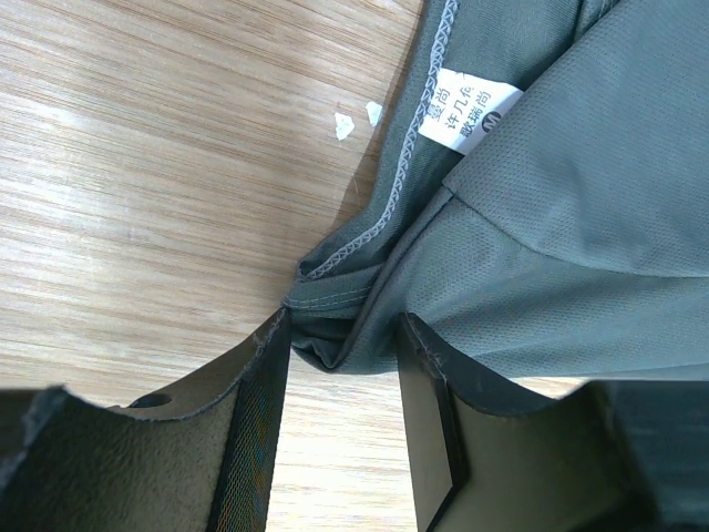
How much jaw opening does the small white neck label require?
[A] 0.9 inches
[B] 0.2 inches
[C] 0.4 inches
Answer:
[A]
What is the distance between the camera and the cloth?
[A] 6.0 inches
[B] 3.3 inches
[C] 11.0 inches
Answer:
[A]
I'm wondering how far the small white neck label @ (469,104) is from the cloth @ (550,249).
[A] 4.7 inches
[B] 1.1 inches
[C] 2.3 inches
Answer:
[C]
